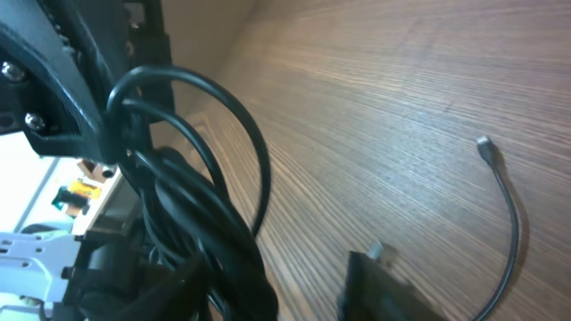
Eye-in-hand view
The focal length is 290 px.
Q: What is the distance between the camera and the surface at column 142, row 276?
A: ~38.7 centimetres.
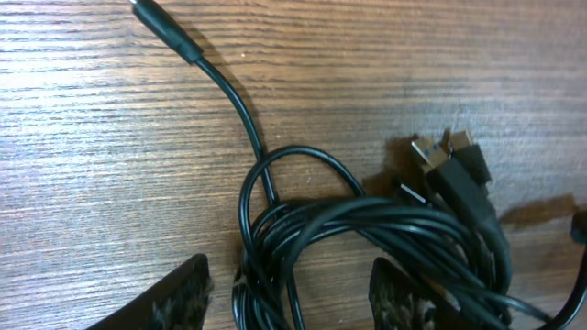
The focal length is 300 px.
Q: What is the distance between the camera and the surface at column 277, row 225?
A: ~10.8 centimetres.
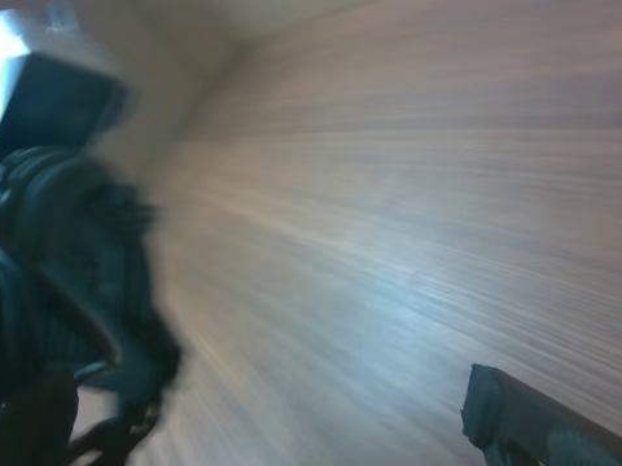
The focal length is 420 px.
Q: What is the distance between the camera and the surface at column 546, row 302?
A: ~25.5 centimetres.
